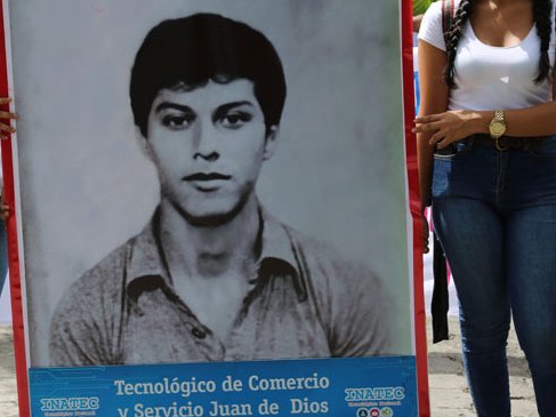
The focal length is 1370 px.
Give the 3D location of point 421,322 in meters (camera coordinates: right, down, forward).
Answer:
(0.44, 0.35, 4.26)

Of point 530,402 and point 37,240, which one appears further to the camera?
point 530,402

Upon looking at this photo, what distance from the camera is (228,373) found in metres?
4.23

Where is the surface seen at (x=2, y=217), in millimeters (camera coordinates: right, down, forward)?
(-836, 28, 4136)

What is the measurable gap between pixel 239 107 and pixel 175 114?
194 millimetres

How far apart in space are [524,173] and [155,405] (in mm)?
1356

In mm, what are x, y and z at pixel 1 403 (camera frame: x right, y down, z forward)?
(-1192, 843, 5877)

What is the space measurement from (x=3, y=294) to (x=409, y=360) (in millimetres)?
2542

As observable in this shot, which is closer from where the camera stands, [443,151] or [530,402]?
[443,151]

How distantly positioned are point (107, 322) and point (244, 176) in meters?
0.62

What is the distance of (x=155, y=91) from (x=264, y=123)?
1.11ft

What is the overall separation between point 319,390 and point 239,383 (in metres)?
0.25

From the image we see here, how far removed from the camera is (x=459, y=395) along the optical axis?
234 inches

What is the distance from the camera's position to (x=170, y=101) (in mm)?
4111

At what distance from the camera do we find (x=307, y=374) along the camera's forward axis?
4.24m

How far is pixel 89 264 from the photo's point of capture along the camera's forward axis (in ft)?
13.7

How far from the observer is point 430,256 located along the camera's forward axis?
686 centimetres

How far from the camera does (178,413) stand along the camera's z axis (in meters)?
4.24

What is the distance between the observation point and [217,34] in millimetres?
4074

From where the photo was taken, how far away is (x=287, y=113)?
411cm

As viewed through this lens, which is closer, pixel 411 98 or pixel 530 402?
pixel 411 98
